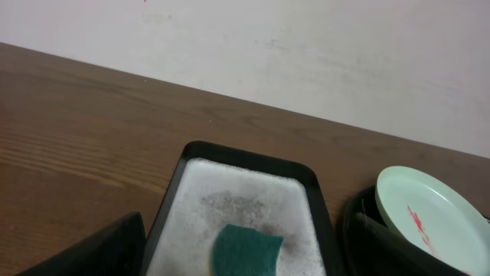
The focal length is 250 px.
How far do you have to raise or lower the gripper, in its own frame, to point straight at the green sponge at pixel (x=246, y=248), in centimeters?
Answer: down: 12.8 cm
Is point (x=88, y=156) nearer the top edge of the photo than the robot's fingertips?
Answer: yes
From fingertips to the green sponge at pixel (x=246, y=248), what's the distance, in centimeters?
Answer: about 16.1 cm
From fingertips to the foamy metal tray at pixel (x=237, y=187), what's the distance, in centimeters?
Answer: about 24.1 cm
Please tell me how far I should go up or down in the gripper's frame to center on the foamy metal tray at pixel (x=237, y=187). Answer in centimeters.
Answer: down: 13.4 cm
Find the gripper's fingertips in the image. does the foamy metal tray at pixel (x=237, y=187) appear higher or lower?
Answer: higher
